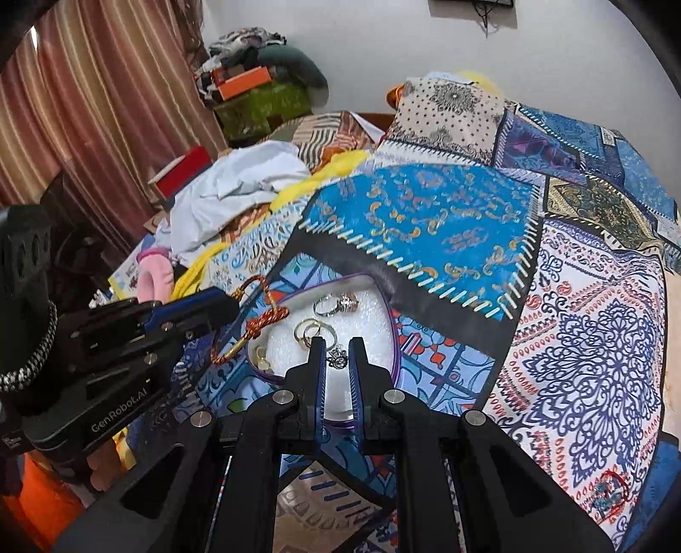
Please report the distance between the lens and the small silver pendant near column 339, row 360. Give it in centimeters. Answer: 16 centimeters
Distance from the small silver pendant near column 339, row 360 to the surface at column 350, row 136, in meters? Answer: 0.87 meters
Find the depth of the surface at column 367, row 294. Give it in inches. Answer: 7 inches
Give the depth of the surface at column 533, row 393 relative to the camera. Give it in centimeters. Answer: 11 centimeters
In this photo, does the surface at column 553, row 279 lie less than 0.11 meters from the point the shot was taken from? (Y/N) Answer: N
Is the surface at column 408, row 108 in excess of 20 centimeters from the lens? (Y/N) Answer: Y
